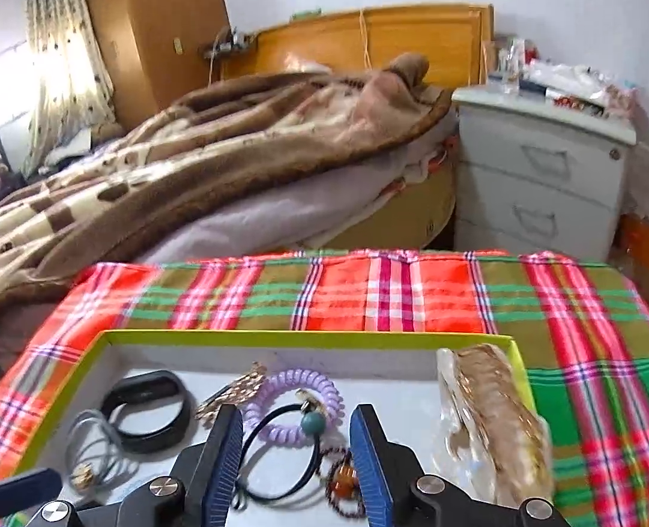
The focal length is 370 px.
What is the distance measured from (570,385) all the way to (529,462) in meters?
0.10

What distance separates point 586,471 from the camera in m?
0.14

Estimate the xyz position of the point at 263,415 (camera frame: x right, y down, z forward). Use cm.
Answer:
(-3.4, 8.5, 19.3)

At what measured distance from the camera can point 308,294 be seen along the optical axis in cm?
28.1

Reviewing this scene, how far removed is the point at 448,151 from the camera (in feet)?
2.69

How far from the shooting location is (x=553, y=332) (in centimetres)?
22.3

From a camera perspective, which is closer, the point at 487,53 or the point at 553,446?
the point at 553,446

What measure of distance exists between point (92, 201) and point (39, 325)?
1.328ft

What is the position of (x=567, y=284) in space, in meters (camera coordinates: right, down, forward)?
(0.205, 0.009, 0.263)

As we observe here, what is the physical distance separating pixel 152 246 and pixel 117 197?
0.33 metres

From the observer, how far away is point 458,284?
0.895 feet

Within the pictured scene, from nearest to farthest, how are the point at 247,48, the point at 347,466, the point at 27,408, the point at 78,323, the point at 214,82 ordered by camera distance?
the point at 347,466
the point at 27,408
the point at 78,323
the point at 247,48
the point at 214,82

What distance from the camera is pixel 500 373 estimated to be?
0.15 meters

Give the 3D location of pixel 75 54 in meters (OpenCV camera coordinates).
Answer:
(-1.539, -1.457, 1.721)

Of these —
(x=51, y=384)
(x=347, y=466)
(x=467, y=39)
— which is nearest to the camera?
(x=347, y=466)

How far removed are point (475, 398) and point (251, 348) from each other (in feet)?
0.44

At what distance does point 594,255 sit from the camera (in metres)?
0.64

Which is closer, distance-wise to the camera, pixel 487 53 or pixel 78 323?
pixel 78 323

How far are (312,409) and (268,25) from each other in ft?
6.28

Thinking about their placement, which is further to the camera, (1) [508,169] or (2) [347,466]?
(1) [508,169]

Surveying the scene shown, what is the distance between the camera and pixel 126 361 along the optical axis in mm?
239

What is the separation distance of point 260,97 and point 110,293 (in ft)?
3.45

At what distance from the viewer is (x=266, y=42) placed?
5.033ft
